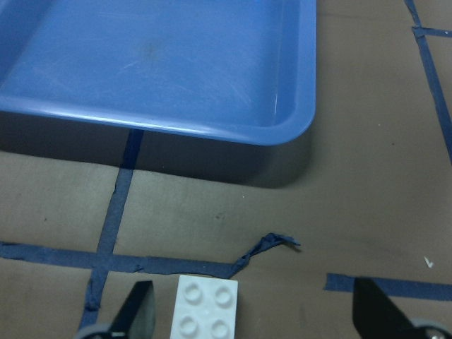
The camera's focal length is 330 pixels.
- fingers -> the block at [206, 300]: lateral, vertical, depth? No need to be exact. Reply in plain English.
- Head 2 centimeters left, 1 centimeter down and 1 centimeter forward.
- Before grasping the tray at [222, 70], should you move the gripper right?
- Nope
